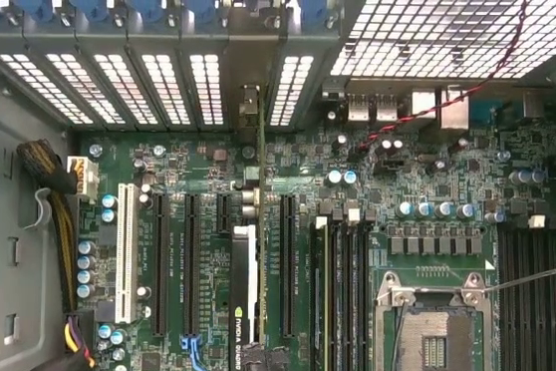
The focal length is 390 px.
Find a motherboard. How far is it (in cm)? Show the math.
Pixel: (315, 245)
Edge pixels: (78, 274), (526, 274)
Span in the image = 526 - 78 = 448 px
Physical span: about 28.8 cm
Distance from the camera = focal length * physical span / span in the image = 390 * 28.8 / 448 = 25.1 cm
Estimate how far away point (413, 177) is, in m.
0.26
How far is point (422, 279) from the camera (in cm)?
25.3
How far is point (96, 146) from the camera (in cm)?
25.5
